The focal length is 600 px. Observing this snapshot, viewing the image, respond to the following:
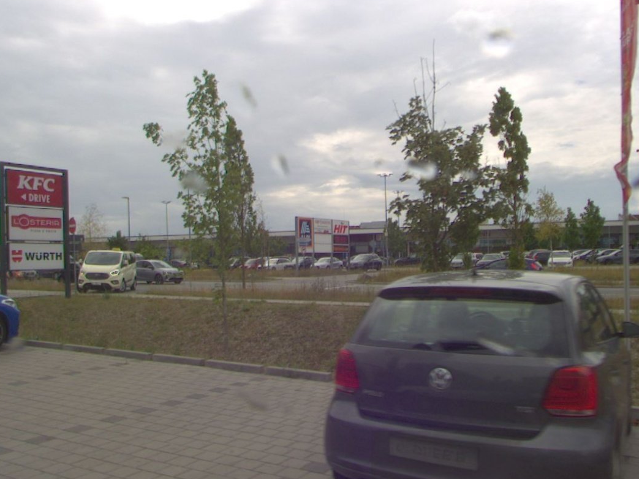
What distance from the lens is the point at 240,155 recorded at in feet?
81.8

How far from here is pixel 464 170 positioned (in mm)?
10655

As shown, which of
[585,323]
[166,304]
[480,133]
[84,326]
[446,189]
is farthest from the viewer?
[166,304]

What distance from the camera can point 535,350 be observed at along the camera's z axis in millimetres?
3115

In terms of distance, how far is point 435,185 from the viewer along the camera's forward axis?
32.3 ft

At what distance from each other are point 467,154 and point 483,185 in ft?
2.37

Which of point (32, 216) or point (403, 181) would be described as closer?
point (403, 181)

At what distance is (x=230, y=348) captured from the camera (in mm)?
15967

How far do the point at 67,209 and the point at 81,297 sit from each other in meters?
3.26

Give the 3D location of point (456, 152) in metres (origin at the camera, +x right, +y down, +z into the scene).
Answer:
(2.70, -1.64, 11.89)

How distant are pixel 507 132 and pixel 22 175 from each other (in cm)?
1586

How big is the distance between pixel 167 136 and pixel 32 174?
8.97m

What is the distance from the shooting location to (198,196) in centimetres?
1329

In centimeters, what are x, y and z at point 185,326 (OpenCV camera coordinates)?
(-390, 245, 1747)

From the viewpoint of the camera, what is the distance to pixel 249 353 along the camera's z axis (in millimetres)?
15649

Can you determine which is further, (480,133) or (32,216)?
(32,216)

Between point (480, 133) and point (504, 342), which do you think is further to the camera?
point (480, 133)

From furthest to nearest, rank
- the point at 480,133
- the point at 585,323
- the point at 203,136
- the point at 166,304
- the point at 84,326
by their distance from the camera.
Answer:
the point at 166,304 > the point at 84,326 > the point at 203,136 > the point at 480,133 > the point at 585,323

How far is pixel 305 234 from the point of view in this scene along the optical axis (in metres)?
48.8

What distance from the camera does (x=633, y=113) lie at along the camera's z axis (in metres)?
9.47

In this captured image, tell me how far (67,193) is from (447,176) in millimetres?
15839

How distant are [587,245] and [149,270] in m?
40.6

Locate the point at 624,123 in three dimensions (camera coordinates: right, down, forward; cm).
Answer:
(486, -178, 966)
